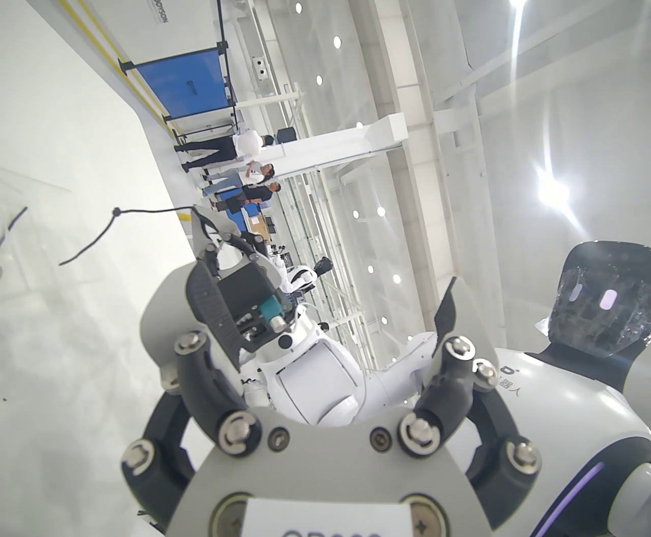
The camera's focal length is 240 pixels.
The spot at (x=393, y=234) is at a depth of 5.6 meters.
The camera's distance to the spot at (x=372, y=213) comes out to 5.8 meters.
distance from the spot at (x=331, y=37) to the spot at (x=466, y=500) is roughly 6.3 meters
Seen from the camera, the spot at (x=422, y=292) lies further off than the spot at (x=509, y=329) by about 1.3 meters.
